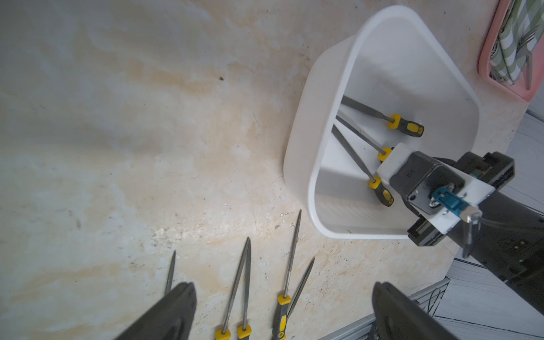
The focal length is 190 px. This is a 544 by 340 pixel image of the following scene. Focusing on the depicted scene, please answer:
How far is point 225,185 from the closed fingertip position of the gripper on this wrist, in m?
0.098

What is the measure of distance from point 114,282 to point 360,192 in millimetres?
272

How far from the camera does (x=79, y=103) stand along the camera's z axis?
113 mm

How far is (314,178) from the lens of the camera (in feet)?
0.432

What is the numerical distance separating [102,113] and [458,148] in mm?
362

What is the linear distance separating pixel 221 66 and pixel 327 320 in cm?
39.2

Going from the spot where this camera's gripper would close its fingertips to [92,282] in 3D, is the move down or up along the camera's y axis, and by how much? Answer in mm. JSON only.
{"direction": "down", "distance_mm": 25}

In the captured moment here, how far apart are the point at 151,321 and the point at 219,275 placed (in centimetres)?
14.0

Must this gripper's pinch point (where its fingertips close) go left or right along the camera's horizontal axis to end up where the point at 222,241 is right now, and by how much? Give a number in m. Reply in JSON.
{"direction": "left", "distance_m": 0.053}

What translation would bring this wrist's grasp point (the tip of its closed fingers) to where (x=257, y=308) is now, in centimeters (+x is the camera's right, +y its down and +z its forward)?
(-2.4, 10.7, 14.6)

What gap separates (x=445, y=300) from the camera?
63.6cm

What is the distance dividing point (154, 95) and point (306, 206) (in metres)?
0.128

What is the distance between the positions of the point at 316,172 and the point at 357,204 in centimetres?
15.5

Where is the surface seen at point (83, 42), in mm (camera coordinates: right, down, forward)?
(-108, -70, 106)

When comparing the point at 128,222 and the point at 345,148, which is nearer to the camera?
the point at 128,222

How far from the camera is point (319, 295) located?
0.299m

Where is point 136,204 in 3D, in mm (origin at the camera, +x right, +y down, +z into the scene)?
(-106, 20, 143)

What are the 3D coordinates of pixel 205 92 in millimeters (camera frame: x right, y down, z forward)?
(-53, -59, 141)

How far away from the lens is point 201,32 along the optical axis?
129 mm

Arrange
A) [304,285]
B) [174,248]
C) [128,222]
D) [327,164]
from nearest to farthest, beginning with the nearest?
[128,222] < [174,248] < [327,164] < [304,285]

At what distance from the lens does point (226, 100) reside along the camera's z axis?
0.491ft

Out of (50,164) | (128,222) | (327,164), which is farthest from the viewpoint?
(327,164)

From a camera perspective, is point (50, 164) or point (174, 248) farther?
point (174, 248)

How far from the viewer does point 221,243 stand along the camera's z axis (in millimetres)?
188

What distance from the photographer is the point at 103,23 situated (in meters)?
0.108

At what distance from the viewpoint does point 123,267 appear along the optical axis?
15.3 cm

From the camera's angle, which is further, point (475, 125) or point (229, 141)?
point (475, 125)
